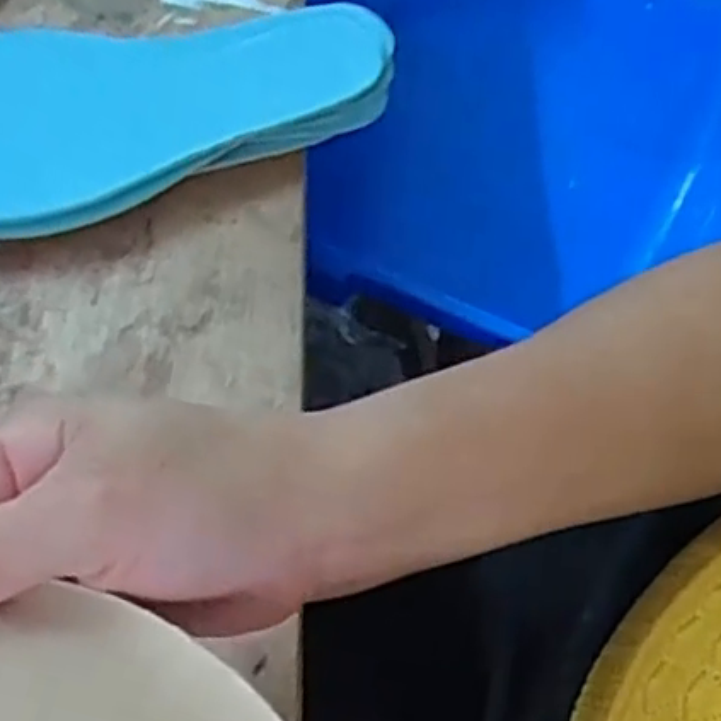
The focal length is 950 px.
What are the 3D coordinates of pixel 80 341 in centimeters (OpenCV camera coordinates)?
(-11.4, -0.8, 40.5)

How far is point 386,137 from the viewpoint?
1.185 metres

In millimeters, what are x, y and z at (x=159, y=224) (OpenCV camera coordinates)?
(-87, -60, 429)

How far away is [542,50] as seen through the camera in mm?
1067

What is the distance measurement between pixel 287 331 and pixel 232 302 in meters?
0.028

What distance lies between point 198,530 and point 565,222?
1122 mm

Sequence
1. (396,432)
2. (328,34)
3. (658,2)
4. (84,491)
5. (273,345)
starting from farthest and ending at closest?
(658,2)
(328,34)
(273,345)
(396,432)
(84,491)

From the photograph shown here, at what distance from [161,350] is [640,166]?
96.5 cm

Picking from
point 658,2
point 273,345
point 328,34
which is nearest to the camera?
point 273,345

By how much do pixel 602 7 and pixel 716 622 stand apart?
0.858 m

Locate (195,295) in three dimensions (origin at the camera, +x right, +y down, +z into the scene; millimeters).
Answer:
(-69, -28, 411)

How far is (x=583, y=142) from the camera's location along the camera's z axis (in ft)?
3.861

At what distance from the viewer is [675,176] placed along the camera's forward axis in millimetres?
1220

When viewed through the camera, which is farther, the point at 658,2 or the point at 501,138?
the point at 501,138

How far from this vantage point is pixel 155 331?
1.329 ft

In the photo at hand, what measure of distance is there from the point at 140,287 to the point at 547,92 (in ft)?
2.722

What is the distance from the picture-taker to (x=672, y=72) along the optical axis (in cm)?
106.5

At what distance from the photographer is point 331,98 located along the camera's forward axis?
0.429 m

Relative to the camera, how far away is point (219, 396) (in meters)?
0.387

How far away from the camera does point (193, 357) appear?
395 mm

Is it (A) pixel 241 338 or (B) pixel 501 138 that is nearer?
(A) pixel 241 338

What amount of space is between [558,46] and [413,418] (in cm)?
89.4
